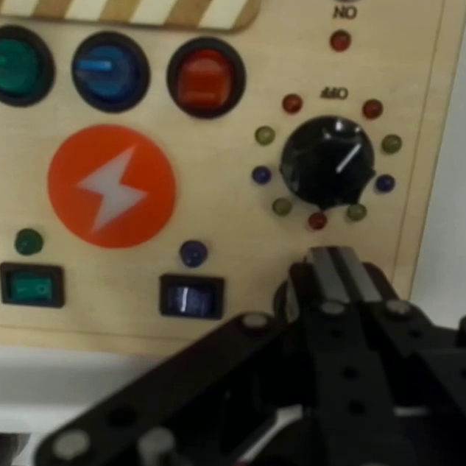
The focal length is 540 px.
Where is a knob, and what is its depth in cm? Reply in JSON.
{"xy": [327, 161], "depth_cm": 15.0}
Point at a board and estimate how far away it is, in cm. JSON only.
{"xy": [219, 180], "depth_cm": 16.2}
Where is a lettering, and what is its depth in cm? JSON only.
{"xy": [344, 12], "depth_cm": 14.4}
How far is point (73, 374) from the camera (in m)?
0.216
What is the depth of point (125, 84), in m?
0.153
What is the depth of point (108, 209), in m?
0.169
